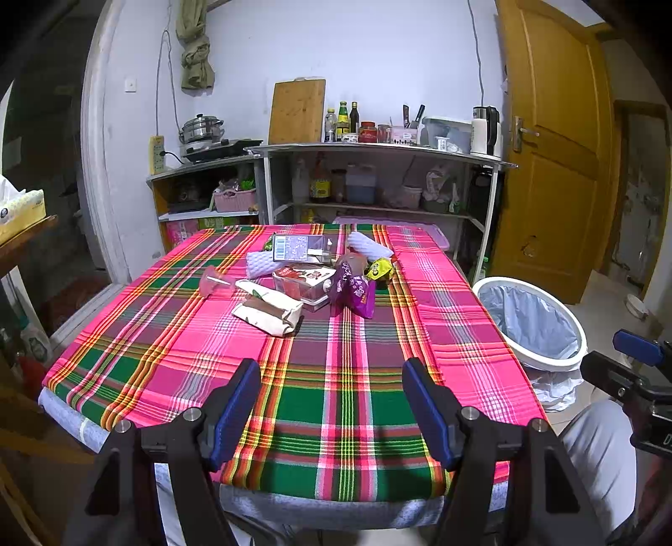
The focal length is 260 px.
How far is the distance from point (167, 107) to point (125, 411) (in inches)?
66.50

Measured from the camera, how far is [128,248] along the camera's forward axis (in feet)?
3.435

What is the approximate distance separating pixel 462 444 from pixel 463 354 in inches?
8.06

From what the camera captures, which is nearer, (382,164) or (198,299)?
(198,299)

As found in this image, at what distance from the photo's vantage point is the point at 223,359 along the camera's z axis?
9.44 inches

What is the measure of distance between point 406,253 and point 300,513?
0.432 m

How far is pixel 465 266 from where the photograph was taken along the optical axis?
1344mm

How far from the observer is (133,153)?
0.900m

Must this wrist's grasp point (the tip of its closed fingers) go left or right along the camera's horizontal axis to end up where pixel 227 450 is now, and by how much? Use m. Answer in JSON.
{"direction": "left", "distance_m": 0.033}

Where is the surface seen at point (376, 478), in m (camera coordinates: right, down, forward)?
(0.028, 0.122, 0.138)

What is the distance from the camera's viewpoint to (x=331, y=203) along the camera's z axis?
1334 mm

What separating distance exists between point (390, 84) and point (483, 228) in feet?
3.133

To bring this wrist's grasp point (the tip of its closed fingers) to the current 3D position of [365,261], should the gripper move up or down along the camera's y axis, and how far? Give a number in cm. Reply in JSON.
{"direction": "up", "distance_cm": 8.1}

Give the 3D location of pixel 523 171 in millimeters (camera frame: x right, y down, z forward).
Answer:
(925, -591, 893)

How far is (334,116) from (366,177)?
42.0 cm

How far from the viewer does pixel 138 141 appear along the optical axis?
2.943 feet

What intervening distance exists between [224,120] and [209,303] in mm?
1590

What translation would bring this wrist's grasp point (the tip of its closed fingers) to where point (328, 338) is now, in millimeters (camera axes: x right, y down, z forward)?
(-5, 13, 140)

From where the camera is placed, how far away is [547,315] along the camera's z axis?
38.4cm

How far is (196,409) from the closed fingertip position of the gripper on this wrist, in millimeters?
74

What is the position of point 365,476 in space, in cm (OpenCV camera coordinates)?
(2.1, 12.1, 14.0)

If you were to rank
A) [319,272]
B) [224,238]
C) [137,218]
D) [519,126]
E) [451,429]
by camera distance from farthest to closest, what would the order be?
[137,218] → [519,126] → [224,238] → [319,272] → [451,429]

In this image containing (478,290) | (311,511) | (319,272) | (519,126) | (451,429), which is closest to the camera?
(451,429)

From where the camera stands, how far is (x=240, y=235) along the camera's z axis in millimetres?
570

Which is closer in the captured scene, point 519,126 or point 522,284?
point 522,284

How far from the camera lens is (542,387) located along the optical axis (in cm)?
26.1

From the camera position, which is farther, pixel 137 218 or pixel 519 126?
pixel 137 218
